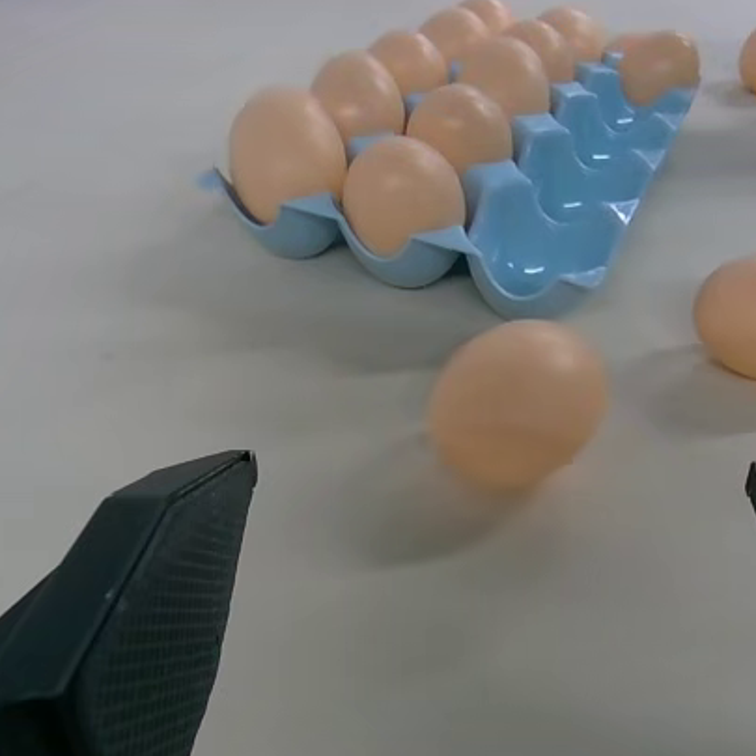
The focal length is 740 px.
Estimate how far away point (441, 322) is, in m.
0.243
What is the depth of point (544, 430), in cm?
16.6
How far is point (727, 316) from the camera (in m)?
0.215
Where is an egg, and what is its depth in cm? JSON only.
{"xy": [284, 140], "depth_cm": 23.8}
